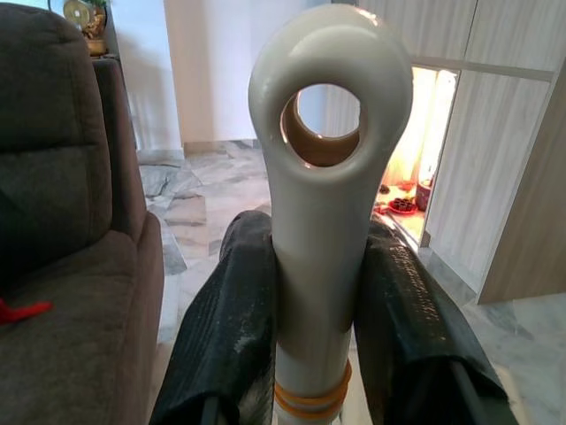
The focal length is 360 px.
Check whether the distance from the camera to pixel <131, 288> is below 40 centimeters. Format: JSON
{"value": false}
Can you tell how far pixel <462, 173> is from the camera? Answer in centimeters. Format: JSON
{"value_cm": 131.4}
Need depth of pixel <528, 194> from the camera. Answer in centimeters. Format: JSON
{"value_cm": 108.2}
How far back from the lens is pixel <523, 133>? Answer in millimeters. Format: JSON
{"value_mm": 1041}
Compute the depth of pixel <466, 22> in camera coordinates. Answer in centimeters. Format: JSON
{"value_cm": 124.7}
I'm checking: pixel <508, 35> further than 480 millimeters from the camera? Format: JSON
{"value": true}
